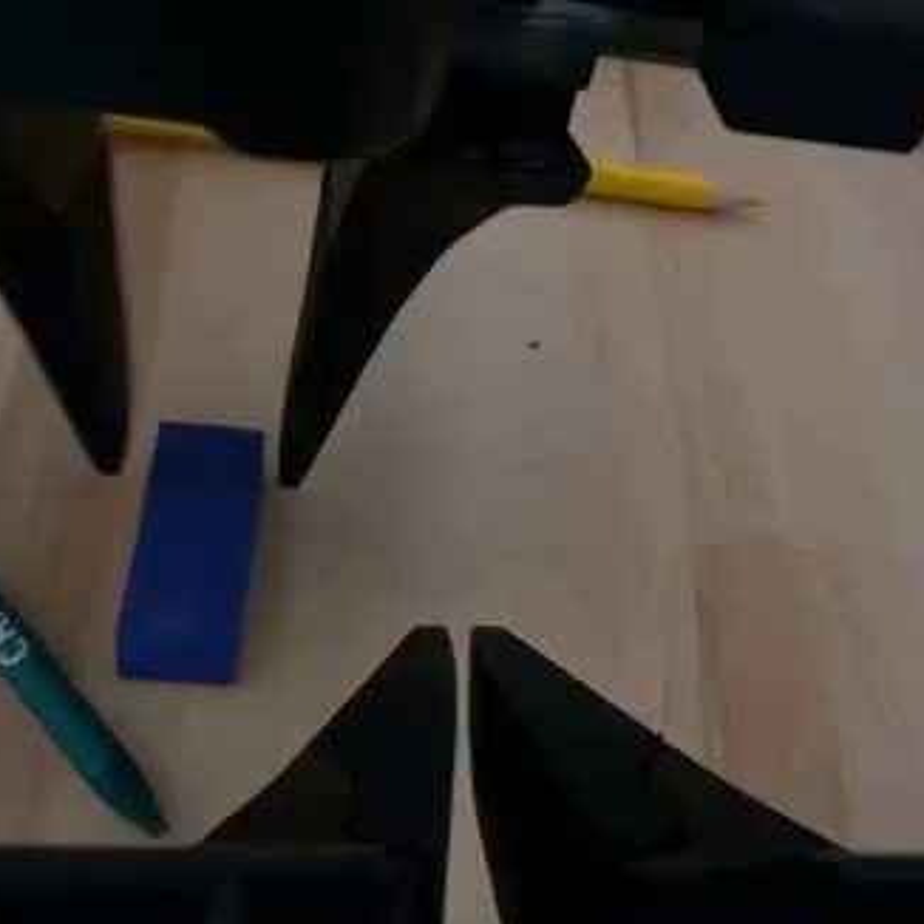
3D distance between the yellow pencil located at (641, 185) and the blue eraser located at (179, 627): 15.3 cm
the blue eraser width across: 2.1 cm
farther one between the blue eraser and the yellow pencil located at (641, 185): The yellow pencil
